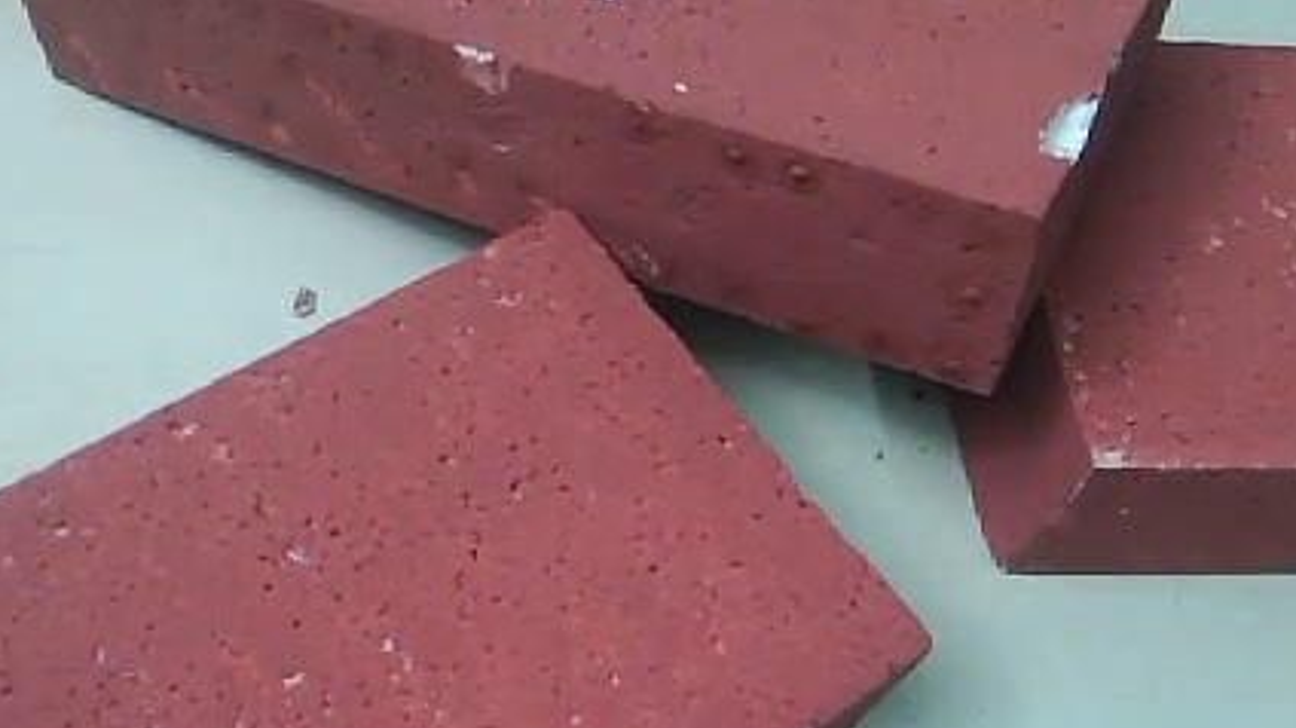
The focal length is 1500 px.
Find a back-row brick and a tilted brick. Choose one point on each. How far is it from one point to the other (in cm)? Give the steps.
Back-row brick: at (1273, 325), depth ≈ 33.4 cm
Tilted brick: at (661, 22), depth ≈ 30.0 cm
Difference in the image plane ≈ 14.9 cm
Depth difference = 33.4 - 30.0 = 3.4 cm
Total distance = sqrt(difference in the image plane^2 + depth difference^2) = sqrt(14.9^2 + 3.4^2) = 15.3 cm
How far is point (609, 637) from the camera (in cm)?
27.4
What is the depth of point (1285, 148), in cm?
36.1
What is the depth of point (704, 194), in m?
0.294
